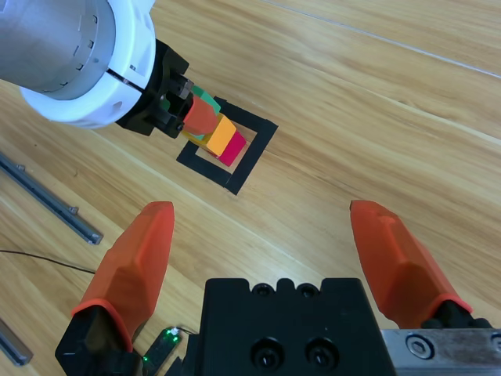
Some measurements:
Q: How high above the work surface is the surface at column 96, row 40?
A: About 248 mm
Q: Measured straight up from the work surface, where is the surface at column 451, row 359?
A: About 271 mm
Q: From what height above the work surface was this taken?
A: About 358 mm
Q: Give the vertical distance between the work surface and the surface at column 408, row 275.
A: About 243 mm
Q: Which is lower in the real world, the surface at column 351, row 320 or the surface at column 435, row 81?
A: The surface at column 435, row 81
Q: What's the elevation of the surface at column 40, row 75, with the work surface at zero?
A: About 257 mm
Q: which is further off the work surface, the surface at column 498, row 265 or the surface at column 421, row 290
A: The surface at column 421, row 290
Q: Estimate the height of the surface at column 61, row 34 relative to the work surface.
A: About 263 mm
